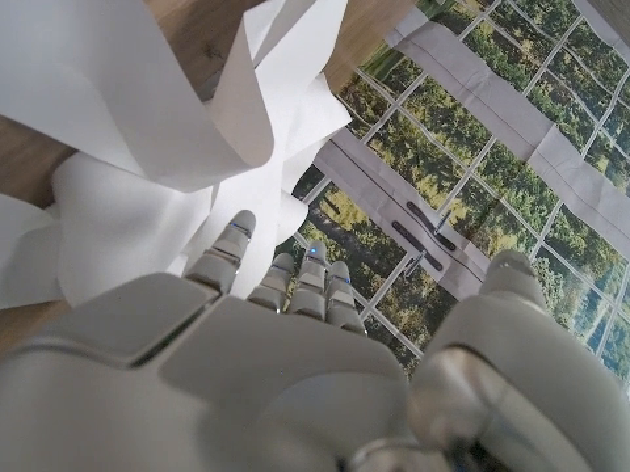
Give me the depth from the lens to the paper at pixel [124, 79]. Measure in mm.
152 mm

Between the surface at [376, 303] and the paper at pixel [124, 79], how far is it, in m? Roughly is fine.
0.44 m

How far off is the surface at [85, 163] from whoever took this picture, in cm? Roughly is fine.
19 cm

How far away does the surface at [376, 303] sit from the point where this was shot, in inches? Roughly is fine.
20 in

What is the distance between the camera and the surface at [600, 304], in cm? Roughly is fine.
52 cm

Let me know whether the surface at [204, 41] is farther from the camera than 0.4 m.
Nope

